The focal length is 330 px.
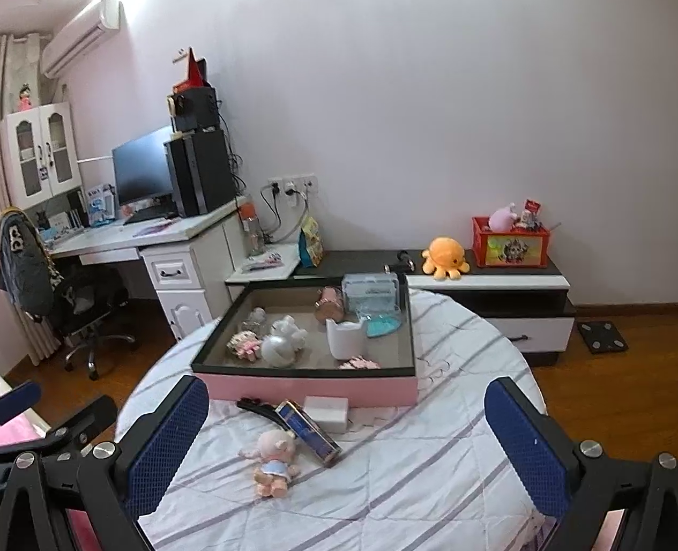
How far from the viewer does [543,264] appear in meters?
1.246

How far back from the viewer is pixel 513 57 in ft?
3.558

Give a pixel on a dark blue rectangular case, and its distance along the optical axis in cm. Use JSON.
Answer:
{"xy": [313, 432], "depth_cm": 31.1}

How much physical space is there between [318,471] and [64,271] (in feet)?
6.394

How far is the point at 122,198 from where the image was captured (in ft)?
5.358

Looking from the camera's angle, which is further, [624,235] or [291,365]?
[624,235]

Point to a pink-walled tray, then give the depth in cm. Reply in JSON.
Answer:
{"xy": [308, 391], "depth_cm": 36.6}

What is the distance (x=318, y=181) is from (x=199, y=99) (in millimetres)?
700

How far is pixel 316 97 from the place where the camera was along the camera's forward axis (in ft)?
4.481

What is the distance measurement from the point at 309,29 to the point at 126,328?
214.8 cm

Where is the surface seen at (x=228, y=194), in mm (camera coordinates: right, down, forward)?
(-539, -397, 1513)

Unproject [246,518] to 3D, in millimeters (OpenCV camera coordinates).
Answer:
(-89, 228, 241)

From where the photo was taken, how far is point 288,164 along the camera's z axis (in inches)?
60.24

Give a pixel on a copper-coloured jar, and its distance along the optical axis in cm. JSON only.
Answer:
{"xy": [328, 301], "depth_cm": 51.7}

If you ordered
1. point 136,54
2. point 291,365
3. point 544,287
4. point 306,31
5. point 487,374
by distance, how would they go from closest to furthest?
point 487,374 < point 291,365 < point 544,287 < point 306,31 < point 136,54

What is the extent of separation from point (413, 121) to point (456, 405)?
4.289 feet

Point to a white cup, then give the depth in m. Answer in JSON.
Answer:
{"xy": [345, 339], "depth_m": 0.426}

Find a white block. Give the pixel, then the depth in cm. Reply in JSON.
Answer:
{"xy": [327, 410], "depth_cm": 34.6}

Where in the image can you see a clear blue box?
[371,293]

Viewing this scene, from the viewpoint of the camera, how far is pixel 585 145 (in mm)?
1157

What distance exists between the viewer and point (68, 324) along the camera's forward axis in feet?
4.500

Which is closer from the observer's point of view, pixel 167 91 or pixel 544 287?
pixel 544 287

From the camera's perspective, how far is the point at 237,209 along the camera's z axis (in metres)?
1.543
